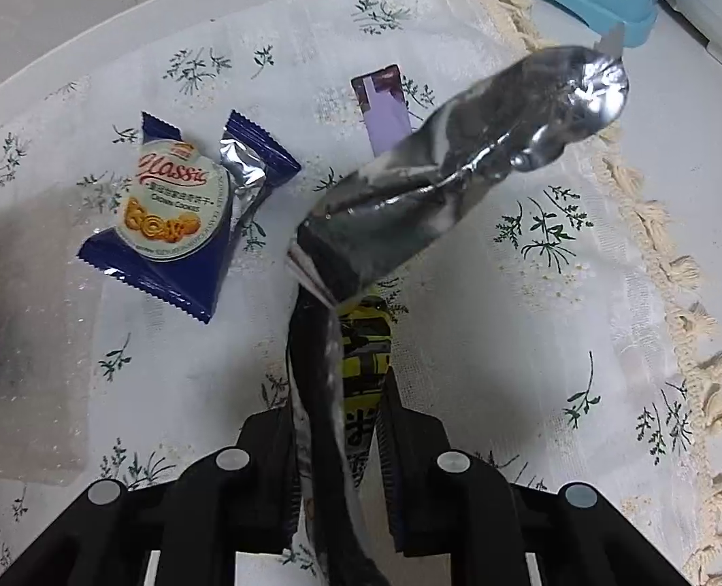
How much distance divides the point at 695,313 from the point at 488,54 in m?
0.17

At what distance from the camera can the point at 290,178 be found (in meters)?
0.19

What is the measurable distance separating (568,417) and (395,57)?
0.657 feet

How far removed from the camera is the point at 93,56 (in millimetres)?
258

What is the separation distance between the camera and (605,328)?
6.02 inches

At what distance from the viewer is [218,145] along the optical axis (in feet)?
0.67

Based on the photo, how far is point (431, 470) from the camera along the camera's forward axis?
0.245ft

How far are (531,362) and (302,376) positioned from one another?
109 millimetres

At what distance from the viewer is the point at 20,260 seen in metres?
0.19

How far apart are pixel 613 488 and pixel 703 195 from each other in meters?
0.17

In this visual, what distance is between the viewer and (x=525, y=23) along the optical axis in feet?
0.68

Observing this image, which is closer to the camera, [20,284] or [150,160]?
[150,160]

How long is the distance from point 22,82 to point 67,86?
0.13 m

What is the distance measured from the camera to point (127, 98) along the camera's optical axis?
22.1 cm

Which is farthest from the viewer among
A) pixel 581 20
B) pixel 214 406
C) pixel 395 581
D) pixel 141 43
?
pixel 141 43

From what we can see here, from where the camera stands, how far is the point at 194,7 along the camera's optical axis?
260 millimetres

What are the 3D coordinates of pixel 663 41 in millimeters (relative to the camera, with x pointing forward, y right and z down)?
(219, 240, -193)

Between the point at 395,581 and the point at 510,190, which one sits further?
the point at 510,190

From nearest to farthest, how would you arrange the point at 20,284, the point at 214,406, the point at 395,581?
1. the point at 395,581
2. the point at 214,406
3. the point at 20,284

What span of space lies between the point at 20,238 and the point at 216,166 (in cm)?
16.0

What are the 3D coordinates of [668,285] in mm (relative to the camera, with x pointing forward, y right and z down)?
(156, 142, -2)

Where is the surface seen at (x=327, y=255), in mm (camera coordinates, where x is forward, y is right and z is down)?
(75, -6, -7)

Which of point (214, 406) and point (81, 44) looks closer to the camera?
point (214, 406)
